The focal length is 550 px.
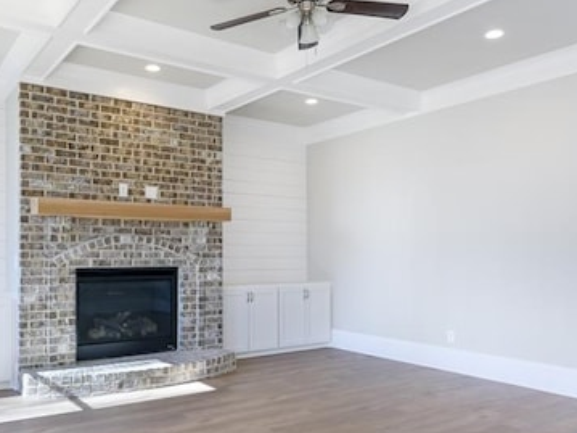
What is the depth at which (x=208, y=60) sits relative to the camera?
187 inches

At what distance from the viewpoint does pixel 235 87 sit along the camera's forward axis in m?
5.74

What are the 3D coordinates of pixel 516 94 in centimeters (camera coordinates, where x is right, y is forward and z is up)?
(213, 548, 113)

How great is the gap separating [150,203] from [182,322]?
133 centimetres

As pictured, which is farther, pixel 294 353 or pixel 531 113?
pixel 294 353

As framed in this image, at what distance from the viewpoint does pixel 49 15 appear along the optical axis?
390cm

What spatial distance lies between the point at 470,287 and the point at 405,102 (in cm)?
208

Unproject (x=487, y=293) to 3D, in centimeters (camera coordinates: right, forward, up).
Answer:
(196, 561, -78)

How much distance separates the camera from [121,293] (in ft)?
18.2

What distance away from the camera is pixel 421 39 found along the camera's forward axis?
187 inches

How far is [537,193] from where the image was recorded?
17.3ft

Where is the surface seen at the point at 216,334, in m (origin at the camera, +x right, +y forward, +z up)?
(-0.81, 6.08, -1.32)

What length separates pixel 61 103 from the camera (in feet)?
17.1

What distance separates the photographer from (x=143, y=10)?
4133 millimetres

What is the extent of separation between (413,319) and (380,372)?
0.86 meters

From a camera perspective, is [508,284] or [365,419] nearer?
[365,419]

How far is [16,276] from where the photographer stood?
16.1ft

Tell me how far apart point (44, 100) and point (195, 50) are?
63.2 inches

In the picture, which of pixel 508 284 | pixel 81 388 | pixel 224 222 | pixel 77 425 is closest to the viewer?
pixel 77 425

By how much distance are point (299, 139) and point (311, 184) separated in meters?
0.63

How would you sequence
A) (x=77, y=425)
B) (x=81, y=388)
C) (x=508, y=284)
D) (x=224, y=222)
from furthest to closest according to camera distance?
(x=224, y=222) → (x=508, y=284) → (x=81, y=388) → (x=77, y=425)

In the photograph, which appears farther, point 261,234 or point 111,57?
point 261,234

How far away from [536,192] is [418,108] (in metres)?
1.63
